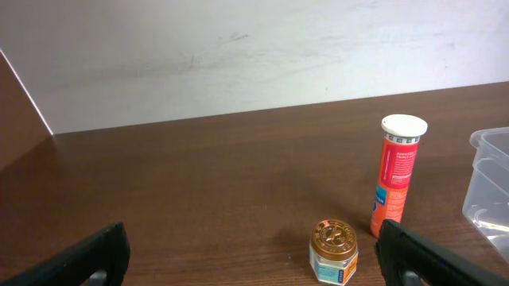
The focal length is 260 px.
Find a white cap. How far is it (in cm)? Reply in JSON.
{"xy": [402, 125], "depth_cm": 21.9}
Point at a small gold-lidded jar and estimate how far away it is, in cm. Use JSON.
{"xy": [332, 242], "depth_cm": 22.2}
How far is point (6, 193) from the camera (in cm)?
45.7
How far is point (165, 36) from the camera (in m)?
0.562
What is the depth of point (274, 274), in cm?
25.9
